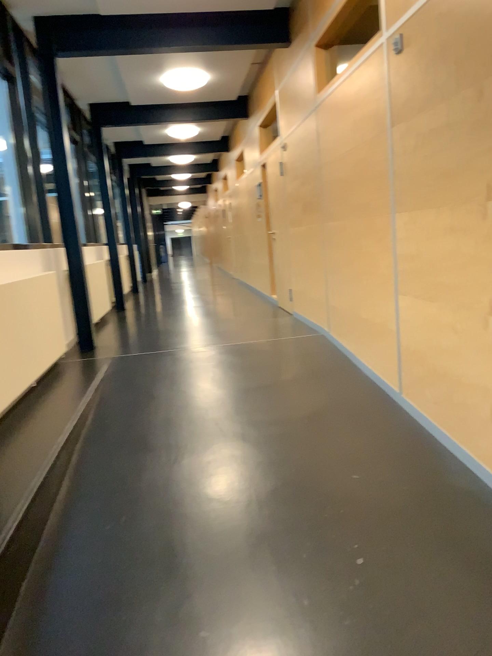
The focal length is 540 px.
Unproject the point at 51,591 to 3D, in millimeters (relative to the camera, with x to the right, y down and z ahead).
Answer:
(-733, 1026, 2059)

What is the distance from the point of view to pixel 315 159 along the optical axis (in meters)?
4.82

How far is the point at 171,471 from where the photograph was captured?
2.89 metres

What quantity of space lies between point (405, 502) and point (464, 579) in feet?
1.67

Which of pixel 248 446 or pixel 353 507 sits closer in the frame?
pixel 353 507

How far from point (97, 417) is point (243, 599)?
6.57 feet

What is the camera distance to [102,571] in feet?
7.03

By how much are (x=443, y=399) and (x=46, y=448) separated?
2.11 m

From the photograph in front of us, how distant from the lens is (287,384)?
4105mm

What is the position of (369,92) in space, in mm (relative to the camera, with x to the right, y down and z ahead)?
(795, -1464, 3486)

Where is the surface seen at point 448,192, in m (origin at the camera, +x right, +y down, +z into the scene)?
(0.98, -0.62, 2.63)

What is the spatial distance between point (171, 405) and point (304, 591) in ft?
6.68

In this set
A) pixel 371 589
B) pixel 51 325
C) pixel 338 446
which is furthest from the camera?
pixel 51 325

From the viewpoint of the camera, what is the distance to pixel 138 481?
281 centimetres

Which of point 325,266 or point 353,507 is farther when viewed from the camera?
point 325,266

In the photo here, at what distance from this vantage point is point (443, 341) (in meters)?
2.84

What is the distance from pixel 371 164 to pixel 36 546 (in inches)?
114

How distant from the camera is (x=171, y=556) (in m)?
2.21

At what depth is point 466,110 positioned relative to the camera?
2432 mm

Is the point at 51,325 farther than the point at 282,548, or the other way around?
the point at 51,325

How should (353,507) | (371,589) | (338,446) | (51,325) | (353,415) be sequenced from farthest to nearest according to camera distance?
(51,325) → (353,415) → (338,446) → (353,507) → (371,589)

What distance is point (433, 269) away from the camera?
286 centimetres

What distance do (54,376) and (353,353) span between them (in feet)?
7.75
